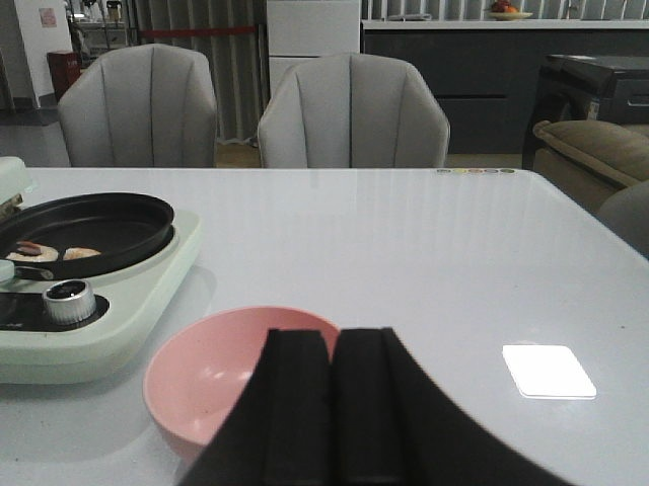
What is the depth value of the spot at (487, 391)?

The spot at (487, 391) sits about 38.7 cm away.

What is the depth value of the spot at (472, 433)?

The spot at (472, 433) sits about 7.3 cm away.

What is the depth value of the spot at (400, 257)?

The spot at (400, 257) sits about 59.7 cm away.

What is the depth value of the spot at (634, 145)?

The spot at (634, 145) sits about 131.6 cm away.

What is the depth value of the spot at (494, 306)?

The spot at (494, 306) sits about 49.9 cm away.

